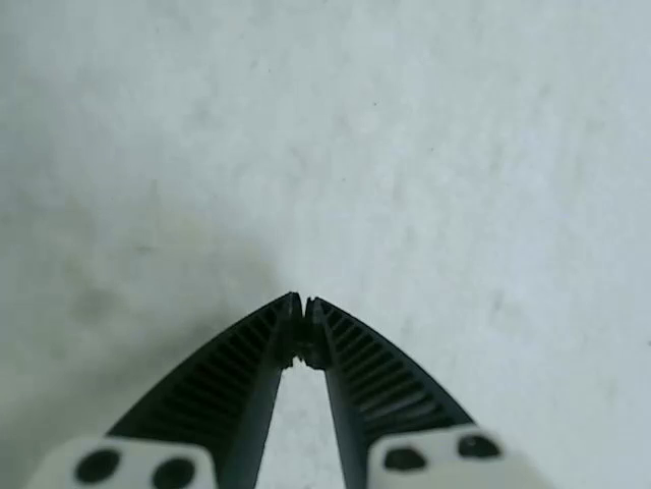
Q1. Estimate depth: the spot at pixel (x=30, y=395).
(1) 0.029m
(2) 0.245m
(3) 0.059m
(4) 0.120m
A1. (4)

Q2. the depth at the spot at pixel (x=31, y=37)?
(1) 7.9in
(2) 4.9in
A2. (2)

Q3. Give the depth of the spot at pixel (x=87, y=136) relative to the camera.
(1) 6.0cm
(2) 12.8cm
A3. (2)

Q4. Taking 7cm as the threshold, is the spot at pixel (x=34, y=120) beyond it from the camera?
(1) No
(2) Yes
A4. (2)

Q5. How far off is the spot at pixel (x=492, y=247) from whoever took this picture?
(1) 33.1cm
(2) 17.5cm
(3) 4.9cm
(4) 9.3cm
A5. (2)

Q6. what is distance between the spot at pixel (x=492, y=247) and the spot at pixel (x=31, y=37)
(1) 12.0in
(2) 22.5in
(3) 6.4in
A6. (3)

